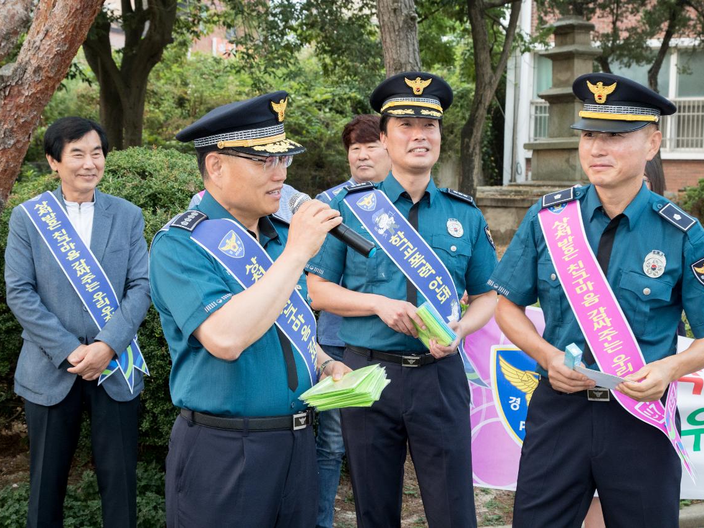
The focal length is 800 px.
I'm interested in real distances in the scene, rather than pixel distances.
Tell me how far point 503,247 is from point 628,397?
10714 millimetres

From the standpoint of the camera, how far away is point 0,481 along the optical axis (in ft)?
15.3

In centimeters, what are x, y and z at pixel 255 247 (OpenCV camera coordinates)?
(-30, -5, 245)

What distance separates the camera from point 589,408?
276cm

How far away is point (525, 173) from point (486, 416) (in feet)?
53.7

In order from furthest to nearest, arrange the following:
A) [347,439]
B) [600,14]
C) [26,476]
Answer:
[600,14], [26,476], [347,439]

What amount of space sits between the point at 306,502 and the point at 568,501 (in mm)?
942

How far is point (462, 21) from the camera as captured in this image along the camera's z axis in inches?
513

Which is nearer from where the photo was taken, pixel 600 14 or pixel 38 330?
pixel 38 330

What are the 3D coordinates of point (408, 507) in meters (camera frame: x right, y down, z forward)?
(0.34, 1.44, 4.69)

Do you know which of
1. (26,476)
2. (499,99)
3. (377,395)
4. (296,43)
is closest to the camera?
(377,395)

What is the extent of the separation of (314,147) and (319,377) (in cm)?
1136

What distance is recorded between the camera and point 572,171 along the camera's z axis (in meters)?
13.4

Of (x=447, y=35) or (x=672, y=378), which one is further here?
(x=447, y=35)

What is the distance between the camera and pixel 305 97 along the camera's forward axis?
1482cm

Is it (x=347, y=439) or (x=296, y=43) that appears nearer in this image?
(x=347, y=439)

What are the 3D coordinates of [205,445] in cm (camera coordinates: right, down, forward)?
(-44, 55, 240)

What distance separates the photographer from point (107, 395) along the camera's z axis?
12.1 feet

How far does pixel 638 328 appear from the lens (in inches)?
108

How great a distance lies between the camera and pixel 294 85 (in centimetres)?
1500

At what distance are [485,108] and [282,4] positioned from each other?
127 inches

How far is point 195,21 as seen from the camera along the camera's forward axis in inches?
554

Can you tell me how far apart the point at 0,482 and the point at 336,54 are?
8153 mm
